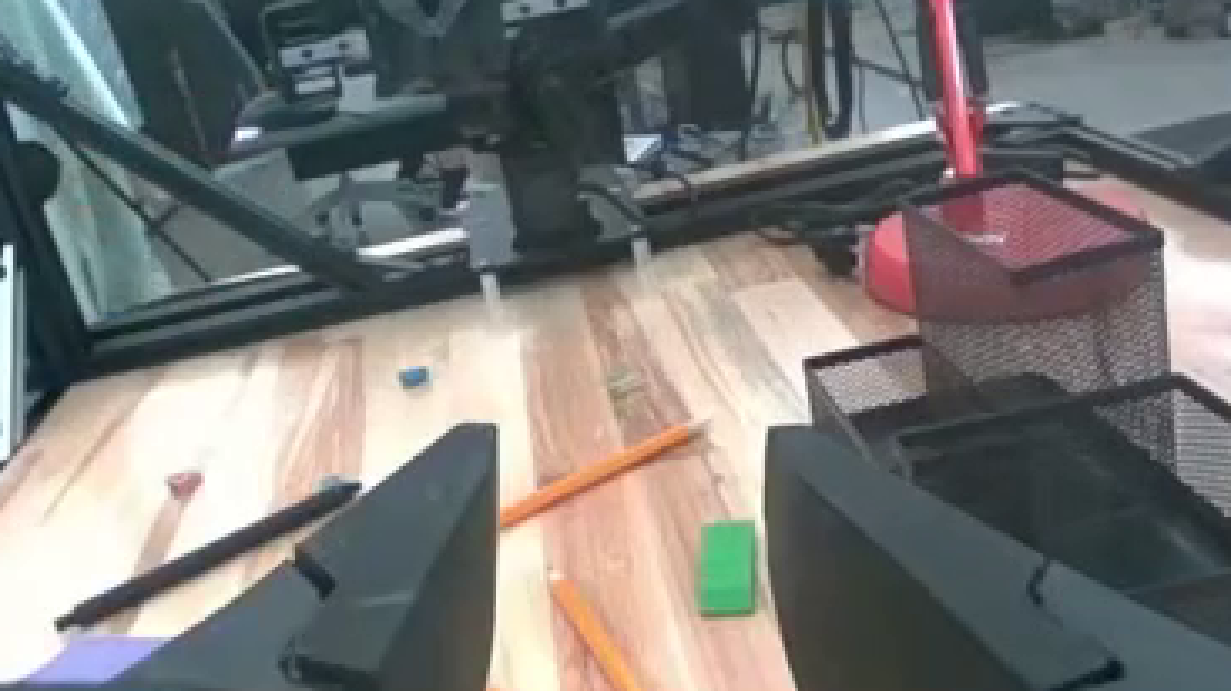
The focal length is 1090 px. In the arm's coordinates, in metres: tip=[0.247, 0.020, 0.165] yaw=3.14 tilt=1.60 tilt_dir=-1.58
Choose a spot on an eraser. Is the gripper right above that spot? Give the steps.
Eraser: at (726, 565)
Spot straight below the gripper: below the image
Error right in the image ≈ 0.030 m
Error up in the image ≈ 0.254 m
Image right, in the arm's axes = (cos(yaw), sin(yaw)) = (cos(3.14), sin(3.14)) = (-1.000, 0.002)
Image up, in the arm's axes = (-sin(yaw), cos(yaw)) = (-0.002, -1.000)
Move = error right × image right + error up × image up = 0.030 × (-1.000, 0.002) + 0.254 × (-0.002, -1.000) = (-0.031, -0.254) m
Target = tip + move = (0.247, 0.020) + (-0.031, -0.254) = (0.216, -0.234) m
Length of the move = √((-0.031)² + (-0.254)²) = 0.256 m
Lined up (within 0.02 m)? 0.256 ≥ 0.02, so no
